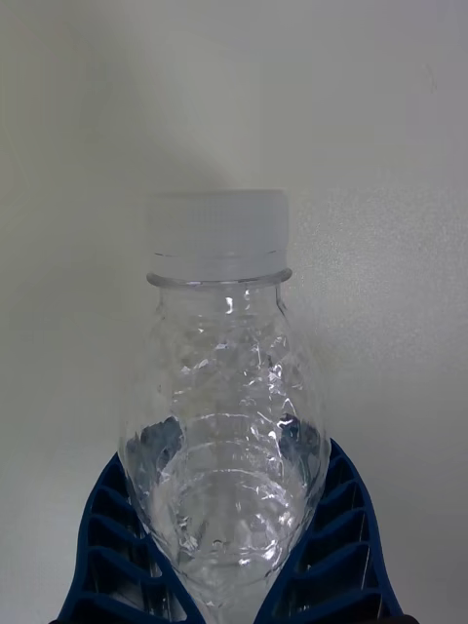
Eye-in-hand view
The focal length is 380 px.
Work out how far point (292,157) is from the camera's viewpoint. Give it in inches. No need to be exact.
5 in.

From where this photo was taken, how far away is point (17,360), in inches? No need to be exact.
6 in.

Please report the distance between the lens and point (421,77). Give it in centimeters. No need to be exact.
12 cm.

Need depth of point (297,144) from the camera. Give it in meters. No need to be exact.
0.13 m.

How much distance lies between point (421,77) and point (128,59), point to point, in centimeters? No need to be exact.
10 cm.

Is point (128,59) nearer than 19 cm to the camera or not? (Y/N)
Y.

